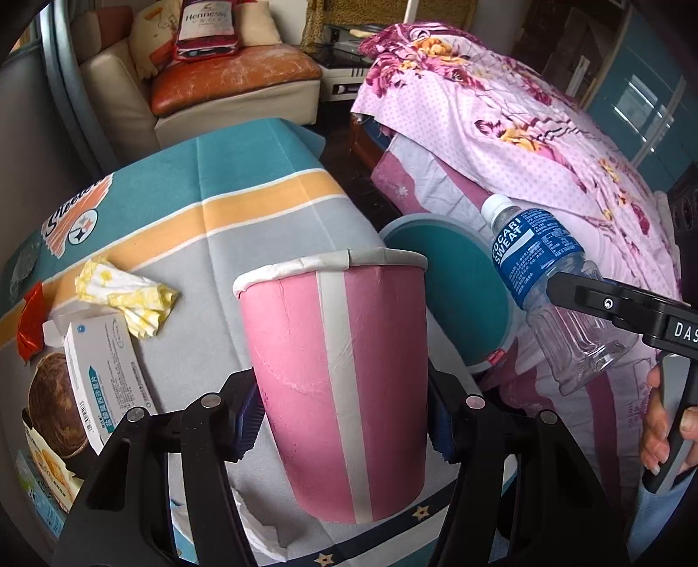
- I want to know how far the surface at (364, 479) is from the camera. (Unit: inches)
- The z-distance from the camera to the surface at (364, 479) is 2.4 in.
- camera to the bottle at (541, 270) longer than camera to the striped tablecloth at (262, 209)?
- no
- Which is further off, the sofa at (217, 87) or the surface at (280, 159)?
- Of the sofa at (217, 87) and the surface at (280, 159), the camera is farther from the sofa at (217, 87).
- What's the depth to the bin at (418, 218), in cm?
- The bin at (418, 218) has a depth from the camera of 36.8 cm.
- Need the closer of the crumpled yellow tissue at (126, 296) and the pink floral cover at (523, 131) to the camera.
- Of the pink floral cover at (523, 131) and the crumpled yellow tissue at (126, 296), the one nearer the lens is the crumpled yellow tissue.
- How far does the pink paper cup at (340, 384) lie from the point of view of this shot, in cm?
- In this image, the depth of the pink paper cup at (340, 384) is roughly 6.2 cm.
